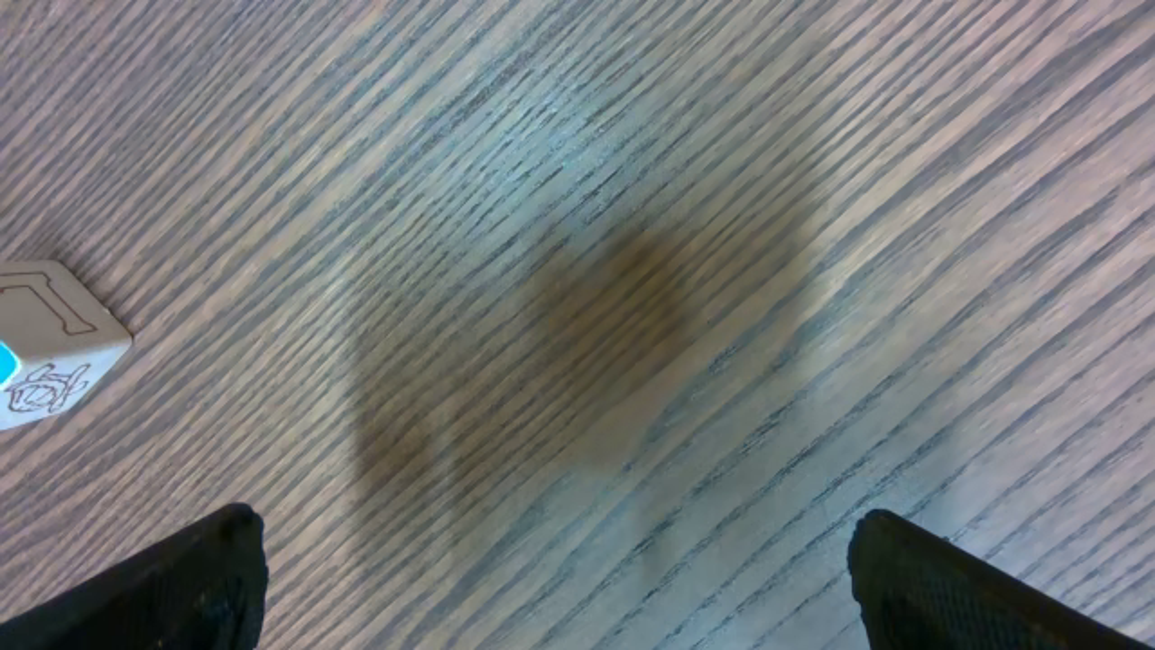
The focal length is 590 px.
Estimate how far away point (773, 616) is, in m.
0.151
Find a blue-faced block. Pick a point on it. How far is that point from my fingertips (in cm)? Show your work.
Where the fingertips would meet: pixel (571, 537), depth ≈ 9.5 cm
Blue-faced block: pixel (36, 352), depth ≈ 13.8 cm
Ahead = object depth - fingertip depth = 13.8 - 9.5 = 4.3 cm
Right of the fingertips ≈ -12.7 cm
Down from the fingertips ≈ -2.8 cm
Straight-line distance = √(ahead² + right² + down²) = √(4.3² + (-12.7)² + (-2.8)²) = 13.7 cm
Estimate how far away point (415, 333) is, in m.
0.148
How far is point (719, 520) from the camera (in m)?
0.148
